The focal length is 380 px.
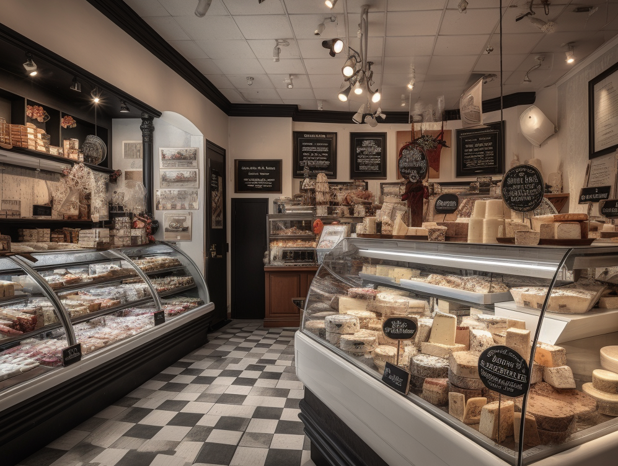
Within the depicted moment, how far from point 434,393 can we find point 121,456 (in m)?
2.31

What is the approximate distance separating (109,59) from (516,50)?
15.4 feet

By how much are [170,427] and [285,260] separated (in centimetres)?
363

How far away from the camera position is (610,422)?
1313mm

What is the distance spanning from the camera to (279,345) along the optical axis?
5345 mm

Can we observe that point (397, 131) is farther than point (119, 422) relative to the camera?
Yes

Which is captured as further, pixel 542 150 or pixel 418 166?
pixel 542 150

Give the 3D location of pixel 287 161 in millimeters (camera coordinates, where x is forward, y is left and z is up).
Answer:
(7037, 393, 1321)

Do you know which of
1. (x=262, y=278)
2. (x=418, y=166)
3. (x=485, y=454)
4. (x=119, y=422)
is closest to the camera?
(x=485, y=454)

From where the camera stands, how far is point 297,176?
7.26 meters

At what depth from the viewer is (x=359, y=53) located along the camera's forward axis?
4640mm

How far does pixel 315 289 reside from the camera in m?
2.77

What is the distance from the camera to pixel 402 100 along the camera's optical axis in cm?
658

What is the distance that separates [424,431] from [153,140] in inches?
212

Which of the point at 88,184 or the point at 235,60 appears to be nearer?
the point at 88,184

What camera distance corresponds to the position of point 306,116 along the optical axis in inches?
285

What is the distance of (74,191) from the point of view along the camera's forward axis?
4.08m

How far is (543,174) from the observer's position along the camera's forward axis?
5.98 meters

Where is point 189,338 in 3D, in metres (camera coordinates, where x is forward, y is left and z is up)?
(4.84, 1.52, -1.34)

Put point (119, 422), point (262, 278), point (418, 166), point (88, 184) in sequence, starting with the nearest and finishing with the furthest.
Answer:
point (418, 166)
point (119, 422)
point (88, 184)
point (262, 278)

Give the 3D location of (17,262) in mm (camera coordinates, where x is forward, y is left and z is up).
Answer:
(2838, 2135, -219)

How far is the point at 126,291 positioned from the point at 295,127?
4481 millimetres

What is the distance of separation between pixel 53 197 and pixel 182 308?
1.89 m
